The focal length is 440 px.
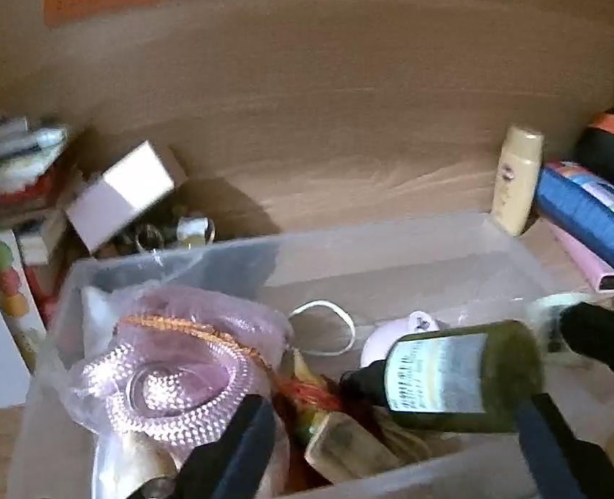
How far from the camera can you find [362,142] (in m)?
0.35

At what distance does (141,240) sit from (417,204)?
24.4 cm

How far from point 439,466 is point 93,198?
24.0cm

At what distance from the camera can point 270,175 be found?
0.35m

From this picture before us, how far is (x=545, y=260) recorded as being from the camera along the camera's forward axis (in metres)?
0.34

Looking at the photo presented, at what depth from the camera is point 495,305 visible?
0.834ft

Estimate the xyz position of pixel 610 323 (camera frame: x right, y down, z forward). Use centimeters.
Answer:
(9.4, 2.2, 11.3)

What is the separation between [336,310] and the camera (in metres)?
0.26

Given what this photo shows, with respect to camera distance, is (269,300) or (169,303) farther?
(269,300)

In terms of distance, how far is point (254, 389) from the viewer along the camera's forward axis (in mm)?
146

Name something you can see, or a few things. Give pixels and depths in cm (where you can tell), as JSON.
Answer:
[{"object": "dark green bottle", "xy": [456, 377], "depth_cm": 13.8}, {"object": "pink mesh bag", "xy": [169, 385]}, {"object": "clear plastic bin", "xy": [385, 492]}, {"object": "white box", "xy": [126, 193], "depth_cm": 25.5}]

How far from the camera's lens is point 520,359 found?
5.35 inches

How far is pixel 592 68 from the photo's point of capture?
0.35m

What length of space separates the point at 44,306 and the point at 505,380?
0.26 meters

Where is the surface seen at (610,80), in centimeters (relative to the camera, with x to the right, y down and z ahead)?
(30.6, -19.0, 36.0)

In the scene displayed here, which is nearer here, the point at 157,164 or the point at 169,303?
the point at 169,303

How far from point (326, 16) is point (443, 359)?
0.26 m

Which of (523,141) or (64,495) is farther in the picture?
(523,141)
